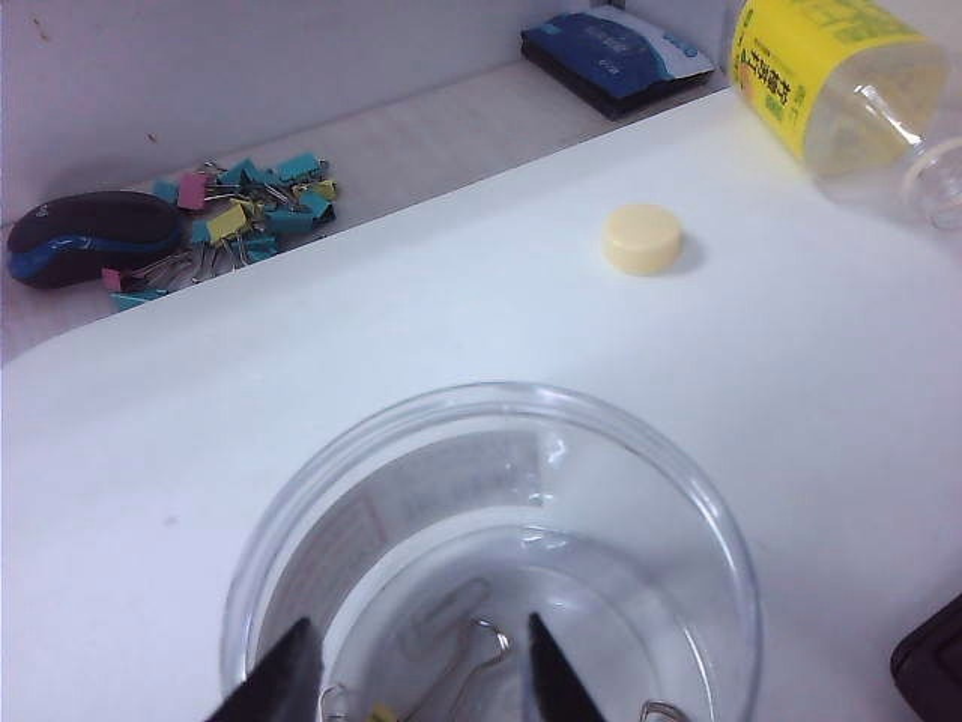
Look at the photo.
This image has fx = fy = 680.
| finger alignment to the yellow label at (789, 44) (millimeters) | right 137, up 41 |
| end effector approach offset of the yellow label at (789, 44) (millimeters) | 276 |
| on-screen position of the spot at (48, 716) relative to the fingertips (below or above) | below |
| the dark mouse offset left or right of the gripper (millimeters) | left 238 |
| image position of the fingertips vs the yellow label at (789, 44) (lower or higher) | lower |
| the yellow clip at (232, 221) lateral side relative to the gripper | left |
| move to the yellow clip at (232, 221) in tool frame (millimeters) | left 151, down 62, forward 325 |
